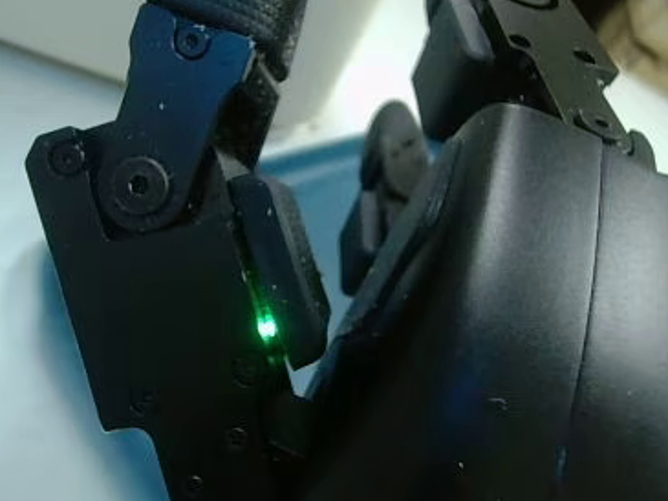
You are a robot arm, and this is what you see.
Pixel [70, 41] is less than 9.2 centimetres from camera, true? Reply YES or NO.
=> NO
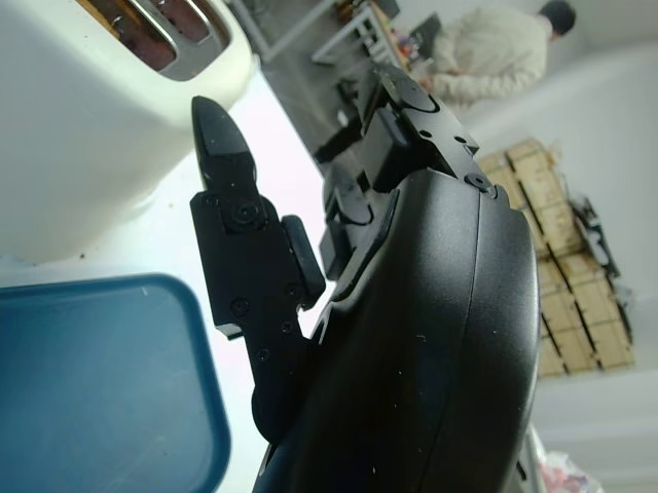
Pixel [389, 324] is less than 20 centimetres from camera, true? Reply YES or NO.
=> YES
